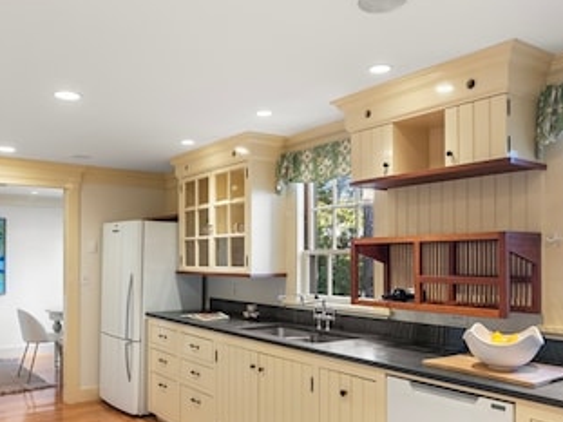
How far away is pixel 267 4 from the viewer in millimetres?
2136

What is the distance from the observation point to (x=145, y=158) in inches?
200

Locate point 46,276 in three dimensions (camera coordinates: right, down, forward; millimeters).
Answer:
(-3407, 954, 7956)

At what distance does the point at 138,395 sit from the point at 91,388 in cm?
85

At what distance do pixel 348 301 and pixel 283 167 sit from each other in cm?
116

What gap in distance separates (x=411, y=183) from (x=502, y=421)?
1.45 m

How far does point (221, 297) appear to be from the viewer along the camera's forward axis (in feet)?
16.6

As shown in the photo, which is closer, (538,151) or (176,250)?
(538,151)

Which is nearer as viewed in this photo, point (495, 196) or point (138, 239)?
point (495, 196)

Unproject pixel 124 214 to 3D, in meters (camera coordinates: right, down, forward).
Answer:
(-1.60, 0.05, 5.67)

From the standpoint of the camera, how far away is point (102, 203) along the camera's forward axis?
554 cm

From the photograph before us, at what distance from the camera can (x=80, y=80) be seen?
2.96m

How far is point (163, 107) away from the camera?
11.4 feet

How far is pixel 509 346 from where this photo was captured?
7.58ft

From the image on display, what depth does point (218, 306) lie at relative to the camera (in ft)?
16.7

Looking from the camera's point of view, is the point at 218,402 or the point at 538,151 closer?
the point at 538,151

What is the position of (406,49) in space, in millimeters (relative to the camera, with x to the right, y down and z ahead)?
(541, -691, 2595)

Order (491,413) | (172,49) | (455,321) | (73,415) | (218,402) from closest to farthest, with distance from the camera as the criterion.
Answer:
(491,413) < (172,49) < (455,321) < (218,402) < (73,415)

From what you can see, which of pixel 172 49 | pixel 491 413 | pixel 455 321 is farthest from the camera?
pixel 455 321

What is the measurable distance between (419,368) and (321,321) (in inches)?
57.9

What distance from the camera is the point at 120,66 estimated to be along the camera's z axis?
2763mm

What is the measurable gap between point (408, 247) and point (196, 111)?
1526 mm

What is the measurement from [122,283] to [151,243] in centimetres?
46
